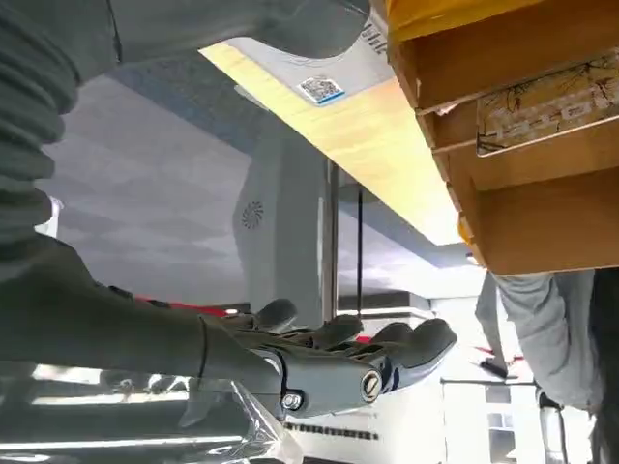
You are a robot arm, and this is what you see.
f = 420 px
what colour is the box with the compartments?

brown

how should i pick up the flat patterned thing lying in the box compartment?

grip it gently by its edges

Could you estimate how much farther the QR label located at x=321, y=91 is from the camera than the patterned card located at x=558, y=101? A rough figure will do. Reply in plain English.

About 0.1 meters.

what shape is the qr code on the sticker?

square

